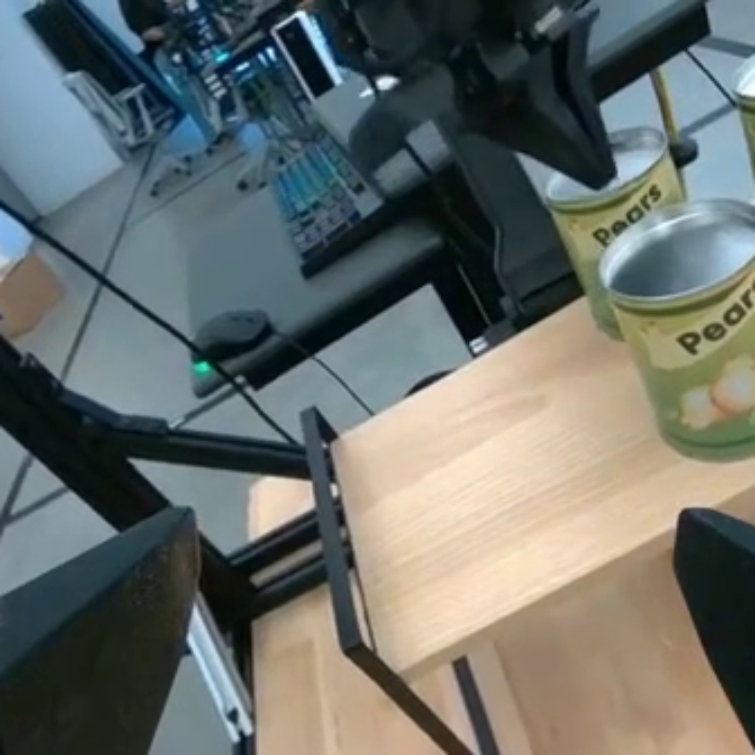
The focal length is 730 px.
In its own frame, the gripper should go toward the can @ (686, 268) by 4.4 in to the right and 0.2 in up.
The can @ (686, 268) lies ahead of the gripper tips, along the gripper axis, by 7.8 in.
